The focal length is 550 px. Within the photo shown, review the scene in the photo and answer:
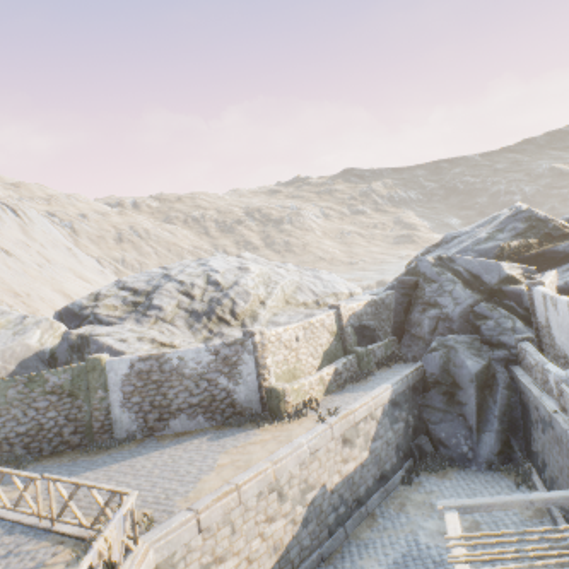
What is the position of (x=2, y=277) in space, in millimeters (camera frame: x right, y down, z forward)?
(-27150, -1006, 54811)

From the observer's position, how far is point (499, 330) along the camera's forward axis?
76.4 ft

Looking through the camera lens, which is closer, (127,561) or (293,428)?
(127,561)

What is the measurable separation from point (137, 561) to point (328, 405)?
34.1ft

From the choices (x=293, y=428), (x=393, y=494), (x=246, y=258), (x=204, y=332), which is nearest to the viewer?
(x=293, y=428)

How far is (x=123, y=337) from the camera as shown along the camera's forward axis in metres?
25.0

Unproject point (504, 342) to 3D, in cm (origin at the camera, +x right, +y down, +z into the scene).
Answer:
(915, 229, 2273)

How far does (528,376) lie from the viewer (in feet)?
66.9

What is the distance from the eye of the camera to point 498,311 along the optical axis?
2410 centimetres

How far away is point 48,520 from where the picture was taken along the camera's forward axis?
15.3 metres

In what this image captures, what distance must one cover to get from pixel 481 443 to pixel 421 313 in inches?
265

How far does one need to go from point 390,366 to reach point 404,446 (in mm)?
4246

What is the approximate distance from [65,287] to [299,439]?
2024 inches

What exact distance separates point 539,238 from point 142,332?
22.2m

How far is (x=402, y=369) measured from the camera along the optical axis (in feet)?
81.9

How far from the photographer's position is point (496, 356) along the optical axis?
2258 centimetres

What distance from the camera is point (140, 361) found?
70.1ft

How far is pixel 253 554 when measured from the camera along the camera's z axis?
15.4 meters

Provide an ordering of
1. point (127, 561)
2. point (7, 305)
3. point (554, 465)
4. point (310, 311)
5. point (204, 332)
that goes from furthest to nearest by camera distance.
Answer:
point (7, 305)
point (310, 311)
point (204, 332)
point (554, 465)
point (127, 561)

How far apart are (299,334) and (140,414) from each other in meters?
6.85

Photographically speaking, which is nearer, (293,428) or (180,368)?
(293,428)

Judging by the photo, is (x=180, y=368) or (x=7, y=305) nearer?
(x=180, y=368)

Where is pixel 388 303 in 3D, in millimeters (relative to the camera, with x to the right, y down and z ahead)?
(5788, 895, 30163)
